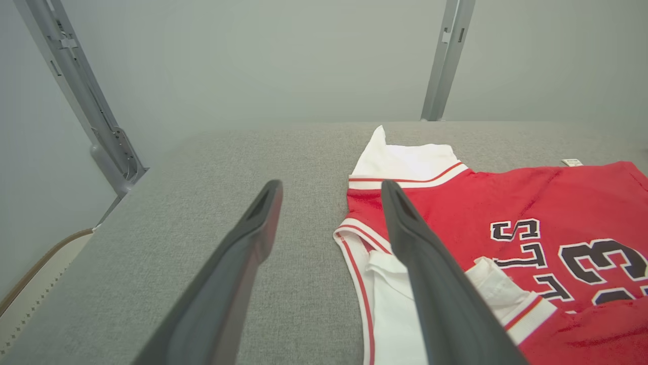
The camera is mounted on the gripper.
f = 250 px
measured depth of the spot at 64,32: 58.9 cm.
distance camera to the spot at 208,39: 64.2 cm.
depth reading for the spot at 340,111: 77.6 cm.
dist the spot at 340,111 to the spot at 232,214: 57.2 cm.
